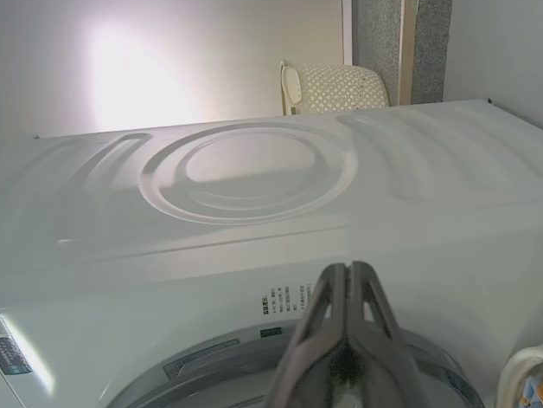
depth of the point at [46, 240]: 17.6in
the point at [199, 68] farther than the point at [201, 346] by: 32.6in
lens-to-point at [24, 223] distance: 18.9in
